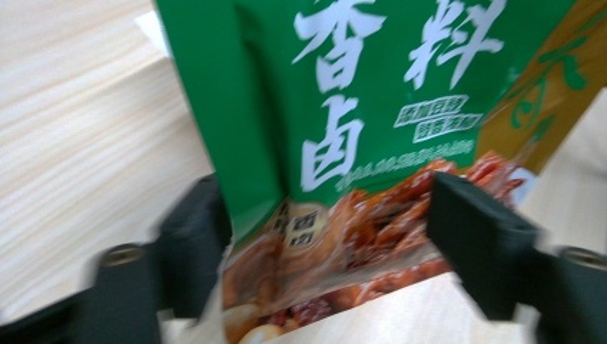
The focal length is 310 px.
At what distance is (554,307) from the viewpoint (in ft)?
0.20

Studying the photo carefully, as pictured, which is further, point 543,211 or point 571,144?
point 571,144

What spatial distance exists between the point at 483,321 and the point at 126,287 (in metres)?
0.20

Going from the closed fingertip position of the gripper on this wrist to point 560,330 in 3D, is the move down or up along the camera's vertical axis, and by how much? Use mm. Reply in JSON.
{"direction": "down", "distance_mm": 23}

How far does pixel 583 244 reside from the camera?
22.3 centimetres

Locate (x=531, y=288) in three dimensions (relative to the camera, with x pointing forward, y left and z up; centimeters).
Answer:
(7.2, -5.3, -2.7)

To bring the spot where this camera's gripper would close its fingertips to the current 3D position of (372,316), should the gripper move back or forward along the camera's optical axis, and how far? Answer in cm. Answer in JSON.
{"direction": "forward", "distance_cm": 5.7}

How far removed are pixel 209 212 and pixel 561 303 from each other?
7.5 centimetres

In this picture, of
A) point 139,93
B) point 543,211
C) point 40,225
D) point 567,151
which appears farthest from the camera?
point 567,151

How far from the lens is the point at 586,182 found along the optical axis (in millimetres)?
256

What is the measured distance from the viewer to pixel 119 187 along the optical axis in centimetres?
17.7

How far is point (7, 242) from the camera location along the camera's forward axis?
15.2cm

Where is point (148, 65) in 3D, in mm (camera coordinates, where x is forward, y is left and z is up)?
(224, 113, 78)

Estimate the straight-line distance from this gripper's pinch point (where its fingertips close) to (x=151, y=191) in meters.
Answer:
0.12

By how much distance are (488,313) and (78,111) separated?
0.23 m

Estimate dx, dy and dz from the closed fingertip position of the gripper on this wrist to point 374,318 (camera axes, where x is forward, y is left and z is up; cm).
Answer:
(5.6, -2.9, -7.3)

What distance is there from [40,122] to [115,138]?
4.4 centimetres

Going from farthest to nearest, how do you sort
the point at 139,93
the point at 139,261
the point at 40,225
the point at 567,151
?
the point at 567,151 → the point at 139,93 → the point at 40,225 → the point at 139,261

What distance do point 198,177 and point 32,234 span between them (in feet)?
0.28

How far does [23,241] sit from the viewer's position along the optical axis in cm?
15.4

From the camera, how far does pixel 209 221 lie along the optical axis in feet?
0.24

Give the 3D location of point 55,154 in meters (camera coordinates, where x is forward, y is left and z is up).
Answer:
(0.179, 0.144, 0.011)

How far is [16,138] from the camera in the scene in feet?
0.59

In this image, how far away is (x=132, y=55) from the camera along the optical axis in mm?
226

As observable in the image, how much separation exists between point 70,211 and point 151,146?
0.06 m

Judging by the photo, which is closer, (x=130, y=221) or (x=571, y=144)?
(x=130, y=221)

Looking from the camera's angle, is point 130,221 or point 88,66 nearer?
point 130,221
